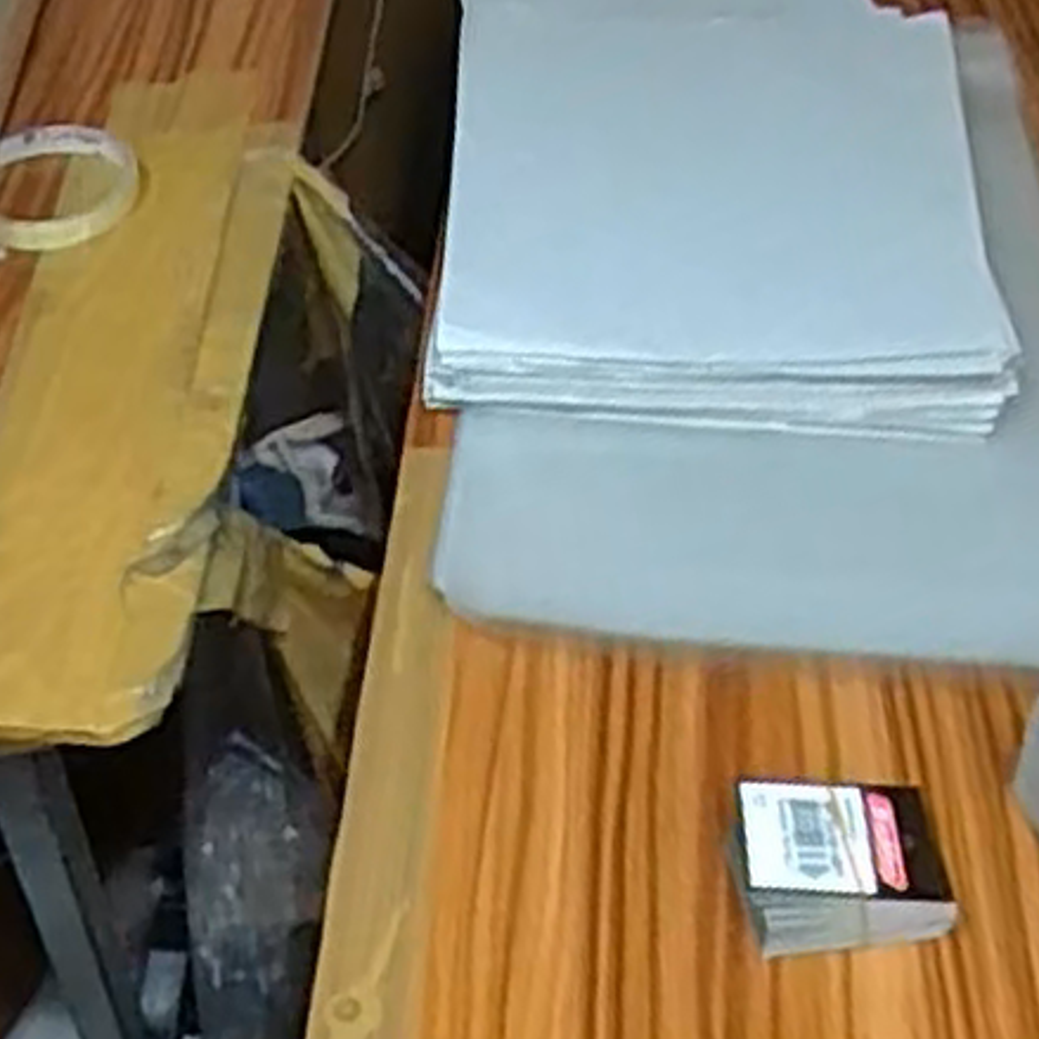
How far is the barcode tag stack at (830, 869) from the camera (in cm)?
44.8
